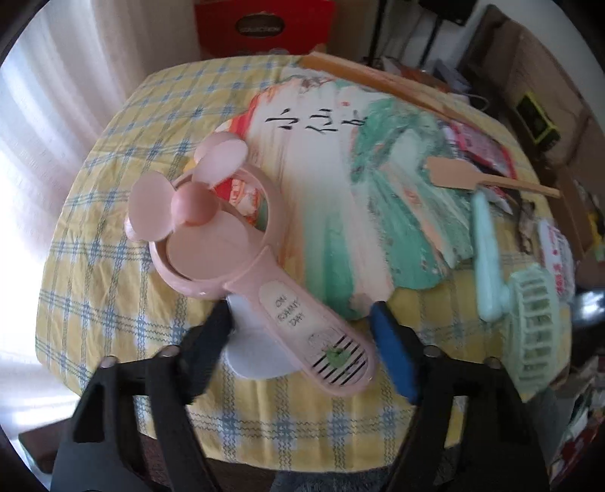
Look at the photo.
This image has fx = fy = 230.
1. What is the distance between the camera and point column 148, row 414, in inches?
3.6 inches.
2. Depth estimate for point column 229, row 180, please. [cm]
14.1 centimeters.
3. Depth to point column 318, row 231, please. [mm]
134 millimeters.
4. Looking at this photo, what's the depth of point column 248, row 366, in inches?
4.1 inches.
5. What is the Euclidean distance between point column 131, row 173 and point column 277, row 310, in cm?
16.8 centimeters.
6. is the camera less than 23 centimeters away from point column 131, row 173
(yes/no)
Yes.
